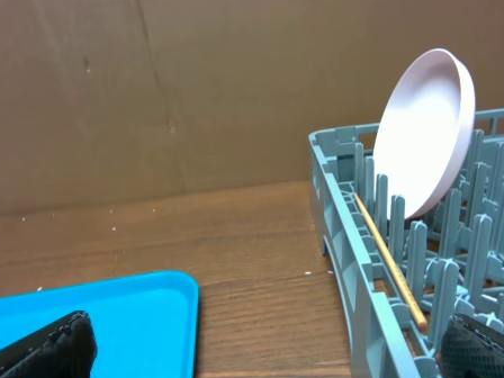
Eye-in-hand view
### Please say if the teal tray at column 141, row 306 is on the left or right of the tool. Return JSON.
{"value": "left"}

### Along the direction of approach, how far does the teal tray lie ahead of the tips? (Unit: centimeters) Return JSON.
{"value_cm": 22.9}

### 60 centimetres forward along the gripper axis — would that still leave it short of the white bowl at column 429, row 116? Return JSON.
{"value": false}

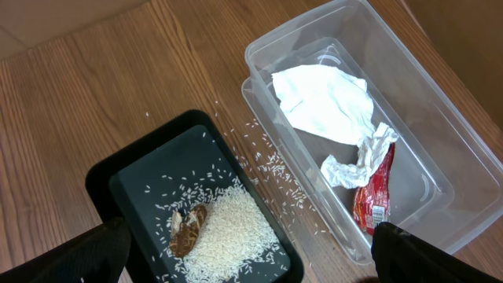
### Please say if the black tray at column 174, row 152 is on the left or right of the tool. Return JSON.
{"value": "left"}

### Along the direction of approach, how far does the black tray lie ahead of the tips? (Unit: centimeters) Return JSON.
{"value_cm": 26.8}

